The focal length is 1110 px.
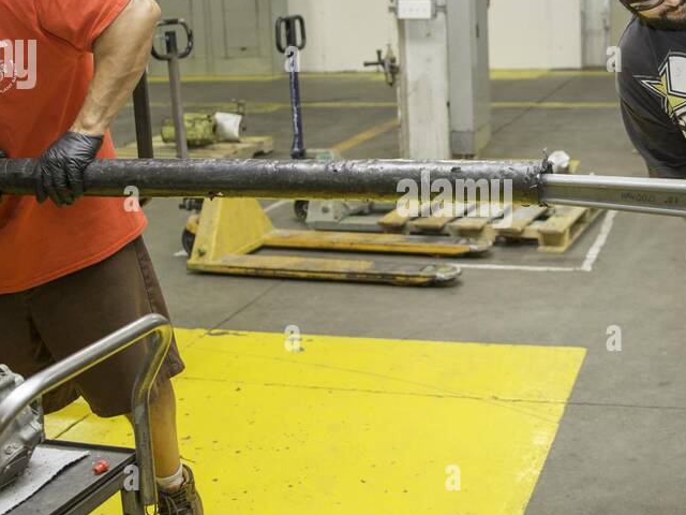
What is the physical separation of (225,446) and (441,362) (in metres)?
1.03

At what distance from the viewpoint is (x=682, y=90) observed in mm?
2343

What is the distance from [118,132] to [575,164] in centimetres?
553

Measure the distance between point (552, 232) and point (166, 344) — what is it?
4.19 meters

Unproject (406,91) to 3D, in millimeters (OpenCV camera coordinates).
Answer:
(456, -1179, 7916)

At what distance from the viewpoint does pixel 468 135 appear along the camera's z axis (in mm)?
7998

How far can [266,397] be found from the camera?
4217 millimetres

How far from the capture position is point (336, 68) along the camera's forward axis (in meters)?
14.6

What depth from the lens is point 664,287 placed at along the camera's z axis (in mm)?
5267

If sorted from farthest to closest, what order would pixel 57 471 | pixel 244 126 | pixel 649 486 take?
pixel 244 126 → pixel 649 486 → pixel 57 471

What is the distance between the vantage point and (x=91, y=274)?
2730 millimetres

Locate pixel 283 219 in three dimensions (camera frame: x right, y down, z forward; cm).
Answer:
(-37, -24, 711)

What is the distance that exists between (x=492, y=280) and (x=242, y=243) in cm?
146

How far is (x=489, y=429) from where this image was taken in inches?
150

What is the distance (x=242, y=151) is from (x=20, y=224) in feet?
20.0

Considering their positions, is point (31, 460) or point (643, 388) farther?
point (643, 388)

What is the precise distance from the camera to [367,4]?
1412 centimetres

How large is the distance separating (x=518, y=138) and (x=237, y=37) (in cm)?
610

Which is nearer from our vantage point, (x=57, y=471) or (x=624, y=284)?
(x=57, y=471)

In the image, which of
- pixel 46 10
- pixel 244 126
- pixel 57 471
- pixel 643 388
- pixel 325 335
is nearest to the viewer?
pixel 57 471

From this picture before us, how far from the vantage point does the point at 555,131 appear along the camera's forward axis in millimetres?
9359

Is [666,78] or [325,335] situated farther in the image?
[325,335]

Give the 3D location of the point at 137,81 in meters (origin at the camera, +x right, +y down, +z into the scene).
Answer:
(-0.47, -0.41, 2.64)
